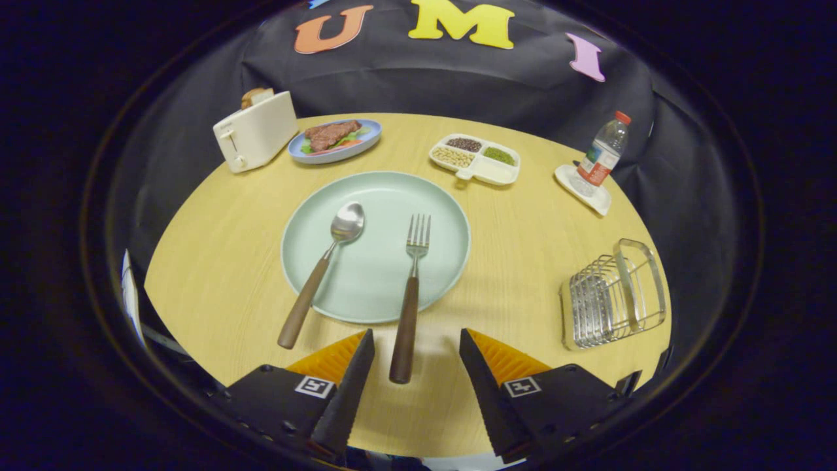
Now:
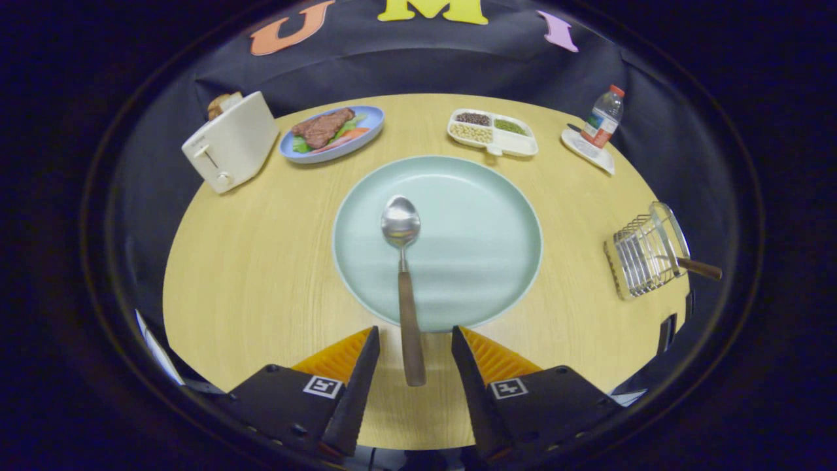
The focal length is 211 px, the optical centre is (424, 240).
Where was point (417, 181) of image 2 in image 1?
[376, 193]
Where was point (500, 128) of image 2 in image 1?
[487, 155]
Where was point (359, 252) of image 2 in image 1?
[306, 243]
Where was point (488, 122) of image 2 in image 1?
[477, 148]
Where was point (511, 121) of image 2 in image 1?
[504, 150]
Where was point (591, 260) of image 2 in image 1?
[537, 299]
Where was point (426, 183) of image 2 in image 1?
[383, 196]
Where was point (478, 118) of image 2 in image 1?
[469, 143]
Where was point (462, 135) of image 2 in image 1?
[442, 157]
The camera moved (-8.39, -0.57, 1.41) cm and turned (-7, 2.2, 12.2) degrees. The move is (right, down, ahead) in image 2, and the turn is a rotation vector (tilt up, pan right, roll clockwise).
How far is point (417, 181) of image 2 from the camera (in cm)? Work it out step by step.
Match in image 1: (376, 193)
Lens distortion: too large to triangulate
Depth ≈ 25.7 cm
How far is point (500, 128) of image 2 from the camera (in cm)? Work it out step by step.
Match in image 1: (487, 155)
Lens distortion: too large to triangulate
Depth ≈ 33.3 cm
